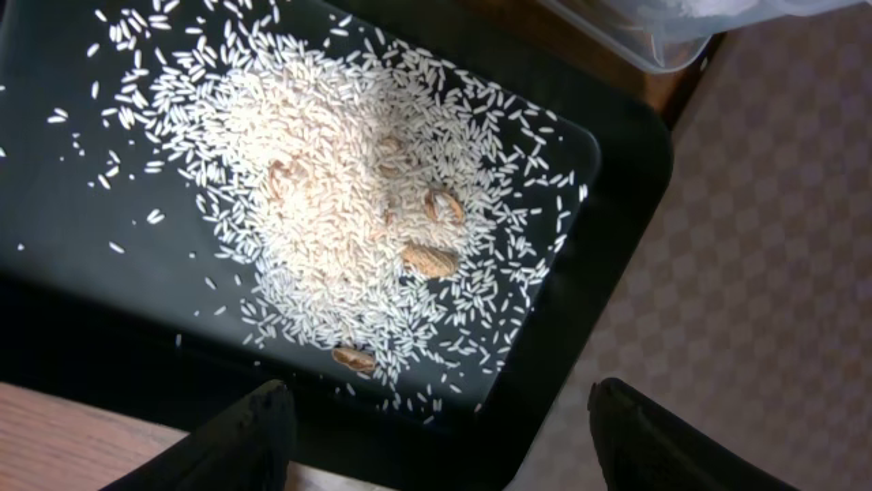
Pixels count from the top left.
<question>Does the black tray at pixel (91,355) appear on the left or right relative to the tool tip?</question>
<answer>Left.</answer>
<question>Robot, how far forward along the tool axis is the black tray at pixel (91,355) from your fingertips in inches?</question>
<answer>2.8 inches.</answer>
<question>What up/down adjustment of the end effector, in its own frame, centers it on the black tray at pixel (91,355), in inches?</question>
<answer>1.9 inches down.</answer>
